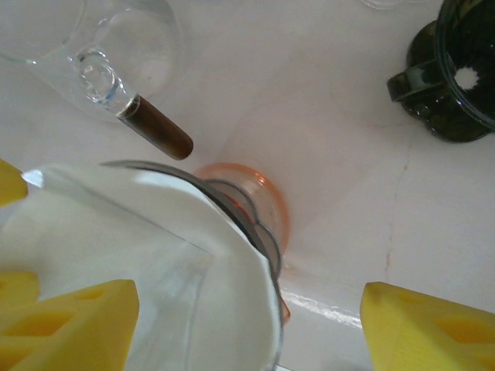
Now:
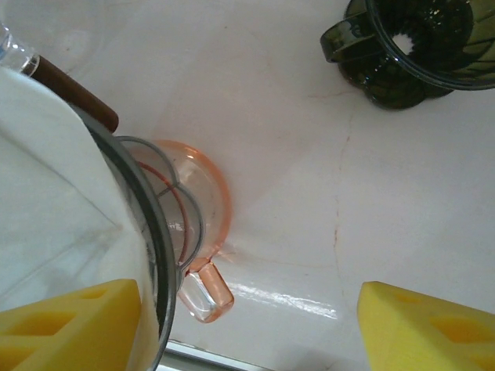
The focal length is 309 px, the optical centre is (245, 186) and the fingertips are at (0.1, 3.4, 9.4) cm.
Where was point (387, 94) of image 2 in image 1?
[447, 126]
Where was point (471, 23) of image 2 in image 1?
out of view
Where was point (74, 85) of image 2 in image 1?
[162, 118]
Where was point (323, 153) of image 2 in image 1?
[380, 180]
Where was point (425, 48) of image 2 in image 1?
[491, 84]
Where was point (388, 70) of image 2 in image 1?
[449, 105]
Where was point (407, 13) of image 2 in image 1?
[475, 49]
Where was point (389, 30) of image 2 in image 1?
[454, 65]
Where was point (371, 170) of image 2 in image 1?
[427, 198]
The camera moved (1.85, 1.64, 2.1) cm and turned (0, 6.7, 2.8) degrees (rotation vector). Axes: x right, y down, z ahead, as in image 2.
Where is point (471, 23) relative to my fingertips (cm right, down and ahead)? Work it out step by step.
In image 1: out of view, so can't triangulate
Estimated depth ≈ 19.1 cm
Right of the camera ≈ 14.1 cm
Down from the camera ≈ -10.2 cm
From the fingertips = (right, down, depth) − fingertips = (14.1, -10.2, 19.1) − (0.1, 3.4, 9.4) = (14.0, -13.6, 9.7) cm
Between the fingers? no
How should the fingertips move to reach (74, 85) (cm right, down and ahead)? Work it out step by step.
In image 1: (162, 118)
Lens distortion: too large to triangulate
Estimated depth ≈ 17.7 cm
Right of the camera = (x − centre x) × depth ÷ focal length = (74 − 245) × 17.7 ÷ 309 = -9.8 cm
Down from the camera = (y − centre y) × depth ÷ focal length = (85 − 186) × 17.7 ÷ 309 = -5.8 cm
From the fingertips = (right, down, depth) − fingertips = (-9.8, -5.8, 17.7) − (0.1, 3.4, 9.4) = (-9.9, -9.2, 8.3) cm
Between the fingers? no
